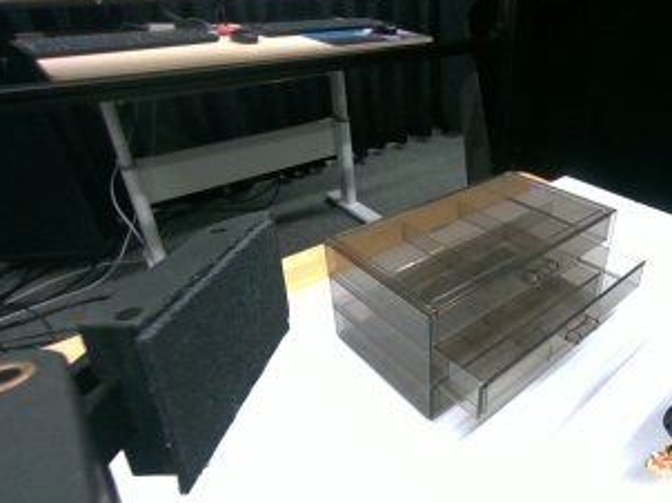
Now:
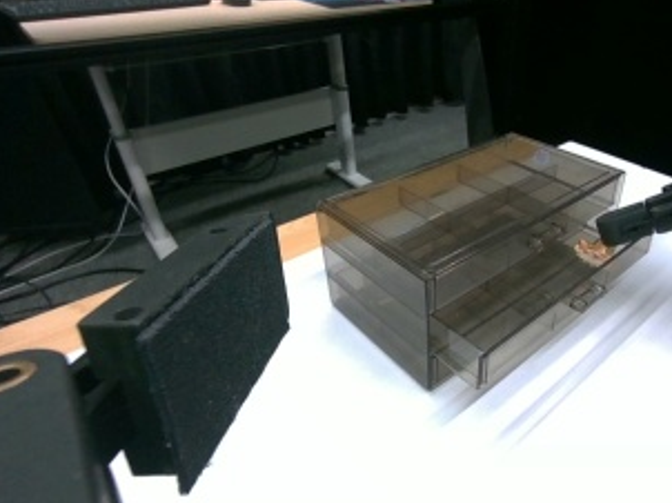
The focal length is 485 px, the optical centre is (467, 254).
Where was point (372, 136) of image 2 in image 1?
[372, 166]
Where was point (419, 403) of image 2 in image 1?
[421, 431]
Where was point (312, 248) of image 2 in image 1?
[318, 280]
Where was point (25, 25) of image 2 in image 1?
[42, 62]
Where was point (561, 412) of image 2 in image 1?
[558, 441]
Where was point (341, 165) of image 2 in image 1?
[341, 194]
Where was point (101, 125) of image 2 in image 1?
[108, 156]
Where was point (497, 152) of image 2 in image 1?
[494, 188]
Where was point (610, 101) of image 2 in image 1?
[604, 135]
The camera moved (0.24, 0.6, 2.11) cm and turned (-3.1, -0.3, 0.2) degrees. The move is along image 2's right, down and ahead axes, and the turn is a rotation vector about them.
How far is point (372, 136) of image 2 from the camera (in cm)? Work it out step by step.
Same point in image 1: (372, 166)
Lens distortion: small
Corrected for the turn = (372, 166) rotated by (3.1, 0.3, -0.2) degrees = (373, 139)
Parallax in y = 139 - 136 = 3 px, too small to triangulate
Depth ≈ 245.9 cm
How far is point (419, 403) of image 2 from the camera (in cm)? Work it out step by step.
Same point in image 1: (421, 431)
Lens distortion: small
Corrected for the turn = (421, 431) rotated by (3.1, 0.3, -0.2) degrees = (425, 402)
Parallax in x = 425 - 419 = 6 px, too small to triangulate
Depth ≈ 34.5 cm
